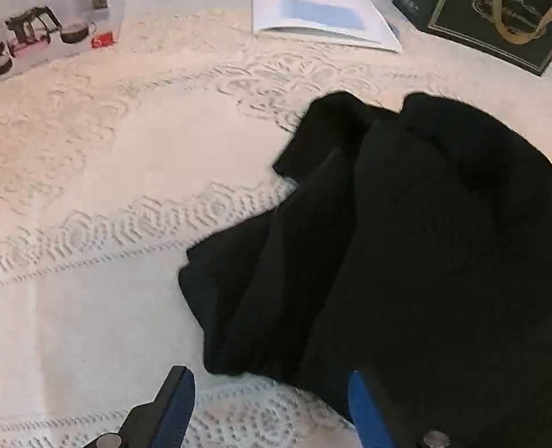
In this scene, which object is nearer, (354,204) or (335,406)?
(335,406)

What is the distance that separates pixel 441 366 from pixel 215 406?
116 millimetres

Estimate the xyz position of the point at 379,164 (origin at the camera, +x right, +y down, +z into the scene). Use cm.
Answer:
(5.7, -3.4, 18.5)

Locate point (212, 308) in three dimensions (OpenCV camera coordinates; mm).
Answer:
(-31, 41, 164)

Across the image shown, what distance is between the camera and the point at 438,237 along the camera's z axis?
160mm

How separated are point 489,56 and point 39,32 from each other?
62.2 cm

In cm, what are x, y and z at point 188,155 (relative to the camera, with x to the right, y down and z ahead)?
(-6.2, -5.1, 24.4)

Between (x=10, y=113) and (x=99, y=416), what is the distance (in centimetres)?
29.5

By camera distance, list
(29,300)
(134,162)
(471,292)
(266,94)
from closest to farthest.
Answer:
(471,292)
(29,300)
(134,162)
(266,94)

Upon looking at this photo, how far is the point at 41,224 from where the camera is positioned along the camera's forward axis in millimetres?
202

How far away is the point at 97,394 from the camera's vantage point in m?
0.154

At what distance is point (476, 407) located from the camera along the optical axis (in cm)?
12.8

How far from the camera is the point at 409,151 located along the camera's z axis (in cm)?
18.7

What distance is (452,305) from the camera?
144 mm

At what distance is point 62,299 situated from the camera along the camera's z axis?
0.586 feet

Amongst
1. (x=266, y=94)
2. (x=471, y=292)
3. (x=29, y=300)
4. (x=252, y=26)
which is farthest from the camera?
(x=252, y=26)

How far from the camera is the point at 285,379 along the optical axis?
166mm

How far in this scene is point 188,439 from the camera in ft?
0.488

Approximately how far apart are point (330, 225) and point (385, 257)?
0.129 feet

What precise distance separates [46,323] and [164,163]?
0.135m

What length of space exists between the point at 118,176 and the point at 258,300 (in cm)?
14.1

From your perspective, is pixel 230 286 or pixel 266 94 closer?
pixel 230 286
